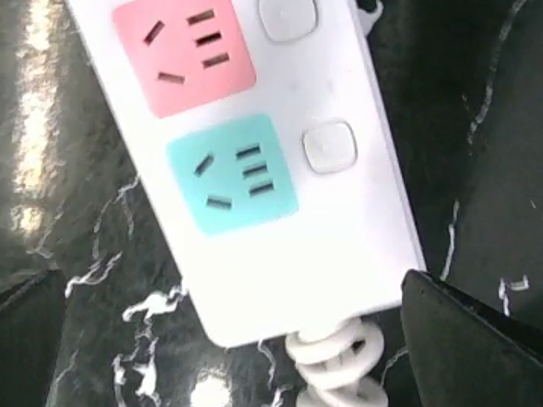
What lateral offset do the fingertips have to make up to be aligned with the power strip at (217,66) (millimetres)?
Left 4 mm

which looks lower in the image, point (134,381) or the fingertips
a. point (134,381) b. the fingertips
a

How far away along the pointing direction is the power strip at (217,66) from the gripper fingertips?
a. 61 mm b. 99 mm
a

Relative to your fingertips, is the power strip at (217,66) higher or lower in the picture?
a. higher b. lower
a

